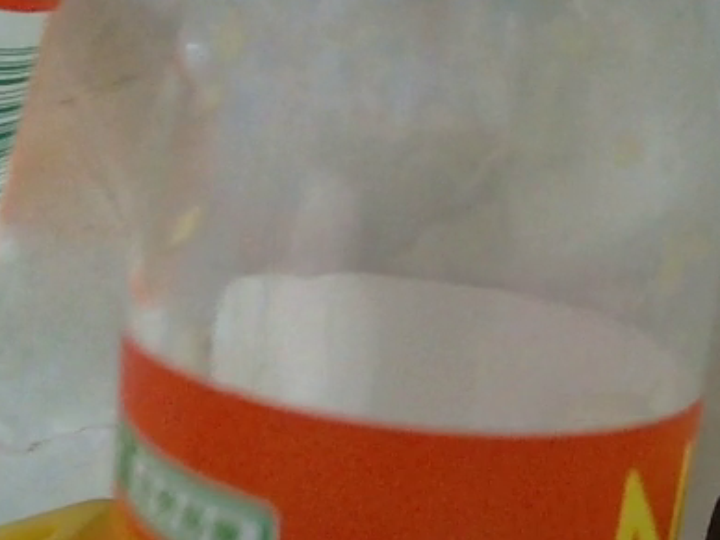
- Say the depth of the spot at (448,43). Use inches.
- The spot at (448,43) sits 4 in from the camera.
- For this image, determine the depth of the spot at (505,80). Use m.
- The depth of the spot at (505,80) is 0.10 m.
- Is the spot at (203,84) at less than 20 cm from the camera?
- yep
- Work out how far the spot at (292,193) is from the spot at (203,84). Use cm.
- distance from the spot at (292,193) to the spot at (203,84) is roughly 2 cm
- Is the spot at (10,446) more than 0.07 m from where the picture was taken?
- yep
